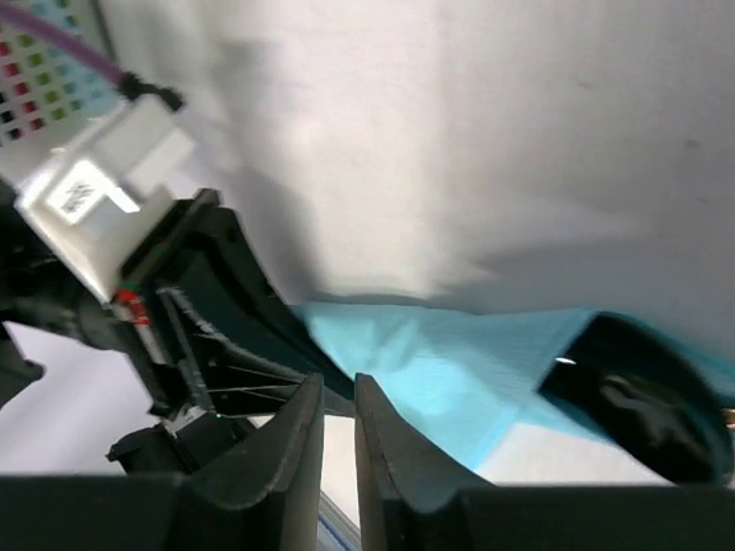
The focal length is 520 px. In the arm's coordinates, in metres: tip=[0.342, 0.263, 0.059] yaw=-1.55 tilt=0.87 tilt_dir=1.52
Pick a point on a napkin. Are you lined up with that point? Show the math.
Napkin: at (447, 377)
Spot straight below the gripper: (465, 298)
Offset right in the image ~ 0.011 m (measured parallel to the ground, though from here the point appears left of the landing spot)
Offset up in the image ~ -0.019 m
Image right, in the arm's axes = (cos(yaw), sin(yaw)) = (cos(-1.55), sin(-1.55)) = (0.021, -1.000)
Image up, in the arm's axes = (-sin(yaw), cos(yaw)) = (1.000, 0.021)
Move = offset right * image right + offset up * image up = 0.011 * (0.021, -1.000) + (-0.019) * (1.000, 0.021) = (-0.019, -0.011) m
Target = tip + move = (0.342, 0.263) + (-0.019, -0.011) = (0.323, 0.252) m
Distance to move = sqrt((-0.019)**2 + (-0.011)**2) = 0.022 m
Lined up (within 0.02 m)? 0.022 >= 0.02, so no
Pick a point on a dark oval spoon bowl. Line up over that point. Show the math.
Dark oval spoon bowl: at (639, 414)
Spot straight below the gripper: (465, 298)
Offset right in the image ~ 0.062 m
Offset up in the image ~ 0.016 m (measured parallel to the ground, though from here the point appears below the landing spot)
Image right, in the arm's axes = (cos(yaw), sin(yaw)) = (cos(-1.55), sin(-1.55)) = (0.021, -1.000)
Image up, in the arm's axes = (-sin(yaw), cos(yaw)) = (1.000, 0.021)
Move = offset right * image right + offset up * image up = 0.062 * (0.021, -1.000) + 0.016 * (1.000, 0.021) = (0.017, -0.062) m
Target = tip + move = (0.342, 0.263) + (0.017, -0.062) = (0.359, 0.201) m
Distance to move = sqrt(0.017**2 + (-0.062)**2) = 0.064 m
Lined up before the move (within 0.02 m)? 0.064 >= 0.02, so no
